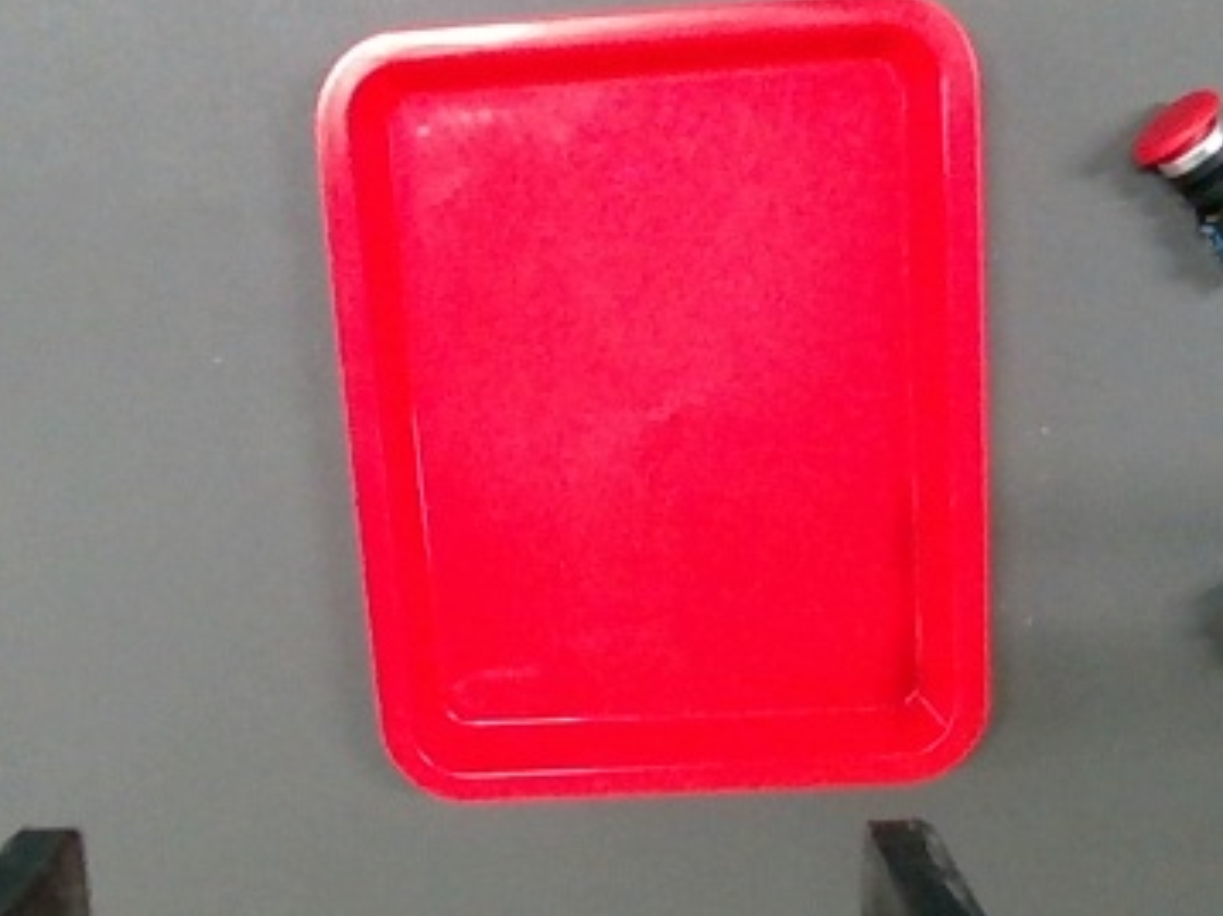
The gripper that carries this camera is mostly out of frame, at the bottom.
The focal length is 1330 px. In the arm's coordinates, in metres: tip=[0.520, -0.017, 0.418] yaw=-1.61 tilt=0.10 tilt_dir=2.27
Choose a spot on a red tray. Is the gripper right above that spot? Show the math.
Red tray: pixel (654, 398)
Going straight down, the gripper lands at: (609, 406)
Error right in the image: about 0.019 m
Error up in the image: about 0.004 m
Image right, in the arm's axes = (cos(yaw), sin(yaw)) = (cos(-1.61), sin(-1.61)) = (-0.039, -0.999)
Image up, in the arm's axes = (-sin(yaw), cos(yaw)) = (0.999, -0.039)
Move = error right * image right + error up * image up = 0.019 * (-0.039, -0.999) + 0.004 * (0.999, -0.039) = (0.003, -0.019) m
Target = tip + move = (0.520, -0.017) + (0.003, -0.019) = (0.523, -0.036) m
Distance to move = sqrt(0.003^2 + (-0.019)^2) = 0.019 m
Lined up (within 0.02 m)? 0.019 < 0.02, so yes
